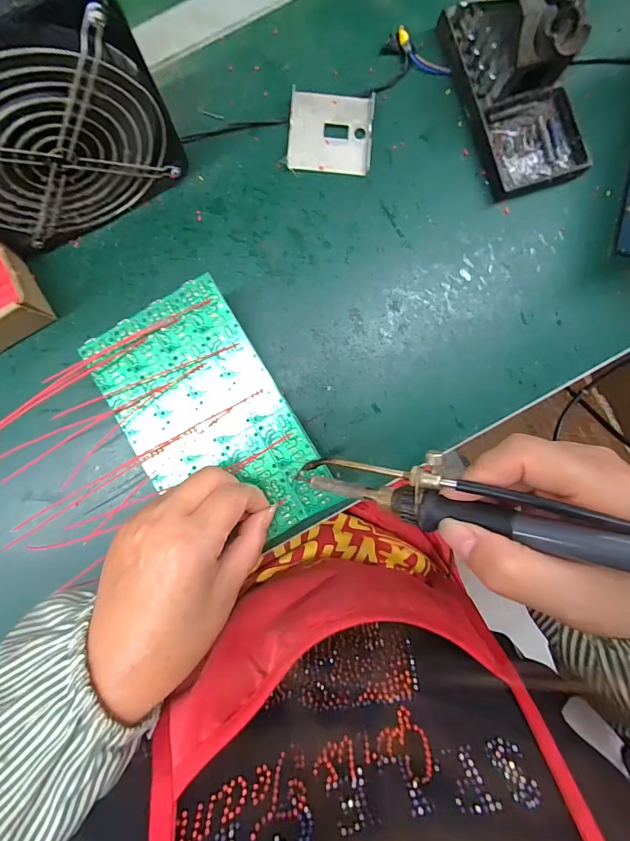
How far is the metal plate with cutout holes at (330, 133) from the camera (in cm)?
32.6
